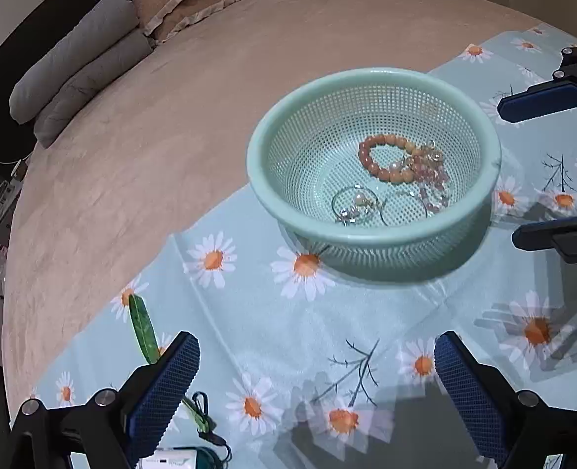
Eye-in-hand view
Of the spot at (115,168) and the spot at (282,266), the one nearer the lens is the spot at (282,266).
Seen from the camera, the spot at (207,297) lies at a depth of 28.0 centimetres.
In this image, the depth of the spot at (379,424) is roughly 18.5 centimetres.
